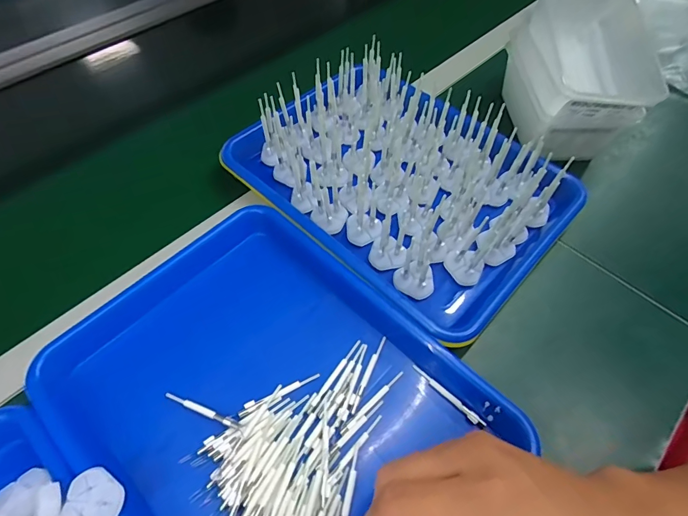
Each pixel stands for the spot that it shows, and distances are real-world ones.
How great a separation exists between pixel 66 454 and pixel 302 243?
240 millimetres

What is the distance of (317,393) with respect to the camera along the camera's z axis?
0.321 meters

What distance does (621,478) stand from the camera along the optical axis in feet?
0.756

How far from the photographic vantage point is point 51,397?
0.301 m

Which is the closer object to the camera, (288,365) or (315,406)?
(315,406)

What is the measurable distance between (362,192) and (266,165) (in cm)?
11.7

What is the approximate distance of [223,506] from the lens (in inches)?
10.91

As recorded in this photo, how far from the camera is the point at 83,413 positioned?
306 mm

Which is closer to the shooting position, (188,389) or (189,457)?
(189,457)

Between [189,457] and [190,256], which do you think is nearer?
[189,457]

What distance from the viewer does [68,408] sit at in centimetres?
30.3

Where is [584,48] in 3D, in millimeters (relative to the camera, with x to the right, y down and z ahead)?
(272, -237, 448)

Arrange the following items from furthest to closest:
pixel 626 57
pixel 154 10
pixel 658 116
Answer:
pixel 154 10 → pixel 658 116 → pixel 626 57

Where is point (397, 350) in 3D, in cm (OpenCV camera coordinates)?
(4.6, 8.0, 34.2)

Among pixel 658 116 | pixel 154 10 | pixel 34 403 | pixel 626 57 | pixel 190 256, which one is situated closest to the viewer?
pixel 34 403

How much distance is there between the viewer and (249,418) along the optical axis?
305mm

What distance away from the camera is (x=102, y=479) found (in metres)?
0.262

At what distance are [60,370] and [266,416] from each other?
169 millimetres

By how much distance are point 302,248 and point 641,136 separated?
1.456 feet

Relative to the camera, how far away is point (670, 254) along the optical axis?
16.10 inches

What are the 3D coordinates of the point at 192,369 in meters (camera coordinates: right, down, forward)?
(-0.137, 0.101, 0.356)

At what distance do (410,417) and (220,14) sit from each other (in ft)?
5.247

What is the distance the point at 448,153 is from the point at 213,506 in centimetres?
39.9
